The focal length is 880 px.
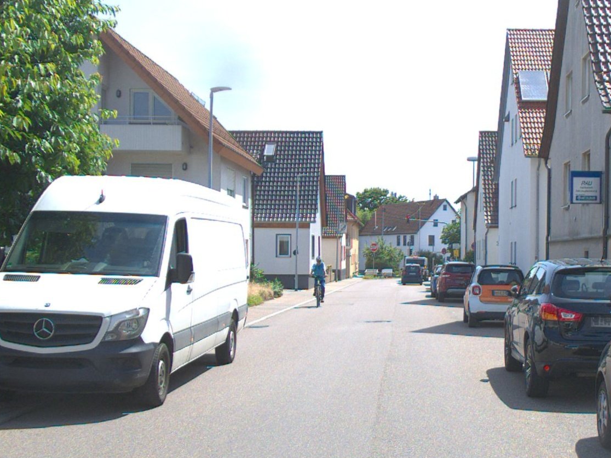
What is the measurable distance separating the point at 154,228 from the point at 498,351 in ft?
24.8

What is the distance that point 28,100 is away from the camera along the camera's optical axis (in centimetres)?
1109

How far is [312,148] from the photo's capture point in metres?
57.2

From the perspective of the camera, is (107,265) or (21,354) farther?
(107,265)

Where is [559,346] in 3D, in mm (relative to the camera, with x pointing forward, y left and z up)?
(9800, -2885, -1270)

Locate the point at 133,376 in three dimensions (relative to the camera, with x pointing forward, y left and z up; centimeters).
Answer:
(925, 176, -145)

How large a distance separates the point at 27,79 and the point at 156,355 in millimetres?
3495

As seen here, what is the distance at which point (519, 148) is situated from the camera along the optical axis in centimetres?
3870

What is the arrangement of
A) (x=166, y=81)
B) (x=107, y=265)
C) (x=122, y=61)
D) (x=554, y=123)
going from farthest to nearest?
(x=166, y=81) > (x=122, y=61) > (x=554, y=123) > (x=107, y=265)

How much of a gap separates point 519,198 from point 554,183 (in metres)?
9.53

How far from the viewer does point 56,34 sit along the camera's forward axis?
1248 cm

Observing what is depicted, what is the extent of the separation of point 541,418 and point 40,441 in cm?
483

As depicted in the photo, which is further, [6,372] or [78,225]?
[78,225]

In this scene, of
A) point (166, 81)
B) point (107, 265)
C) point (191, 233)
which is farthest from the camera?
point (166, 81)

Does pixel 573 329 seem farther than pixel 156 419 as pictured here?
Yes

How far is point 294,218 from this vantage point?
5377 centimetres

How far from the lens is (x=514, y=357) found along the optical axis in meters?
12.6

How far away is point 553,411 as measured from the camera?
9192 mm

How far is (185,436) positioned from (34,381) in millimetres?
1987

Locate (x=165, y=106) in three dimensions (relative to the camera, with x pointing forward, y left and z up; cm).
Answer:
(3473, 530, 446)

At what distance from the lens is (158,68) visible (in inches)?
1600

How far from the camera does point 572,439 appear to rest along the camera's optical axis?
761cm

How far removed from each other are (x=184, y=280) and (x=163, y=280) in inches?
14.0
